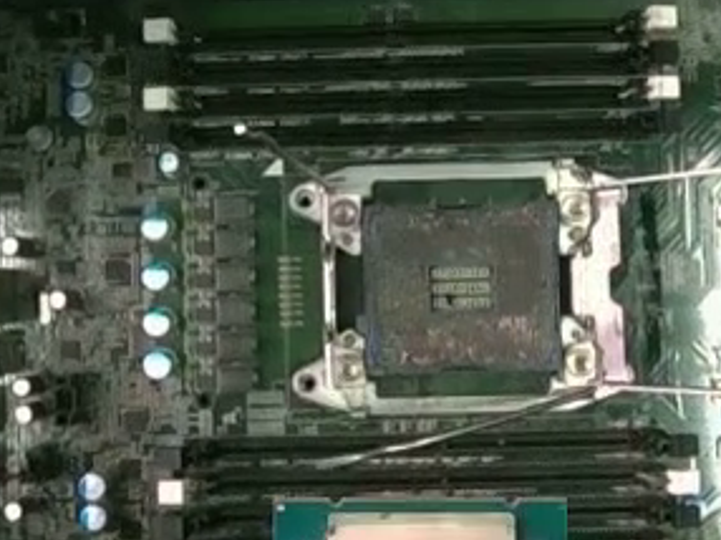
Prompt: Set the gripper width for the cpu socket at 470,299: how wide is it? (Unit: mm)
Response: 85 millimeters

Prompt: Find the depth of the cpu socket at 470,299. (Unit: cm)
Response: 30.4 centimeters

